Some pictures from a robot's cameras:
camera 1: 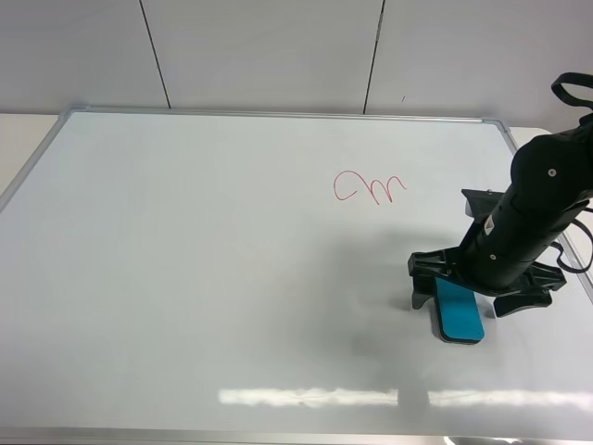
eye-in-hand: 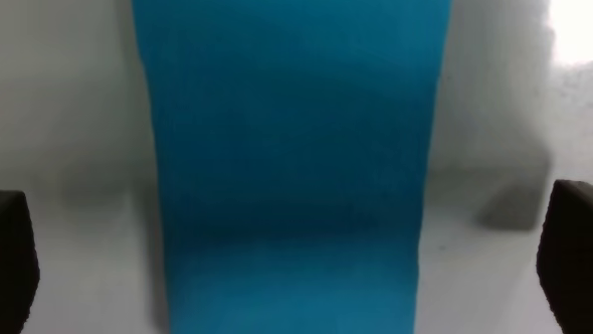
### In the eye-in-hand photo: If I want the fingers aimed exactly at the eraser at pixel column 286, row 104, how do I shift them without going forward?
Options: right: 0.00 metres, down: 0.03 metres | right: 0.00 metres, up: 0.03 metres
right: 0.00 metres, up: 0.03 metres

